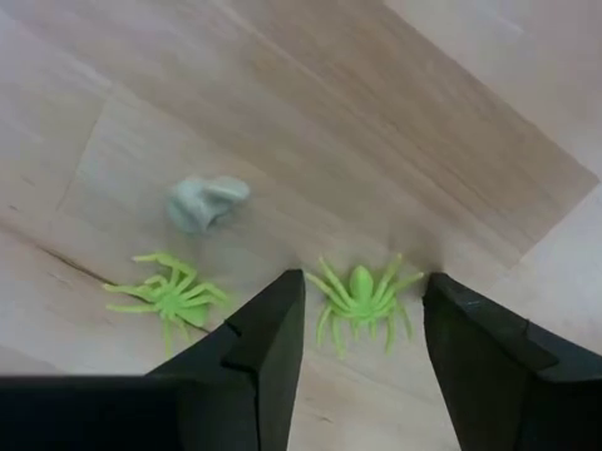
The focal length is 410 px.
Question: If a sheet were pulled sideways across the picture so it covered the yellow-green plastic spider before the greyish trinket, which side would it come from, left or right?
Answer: Right

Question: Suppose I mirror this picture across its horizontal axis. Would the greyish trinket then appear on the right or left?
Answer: Left

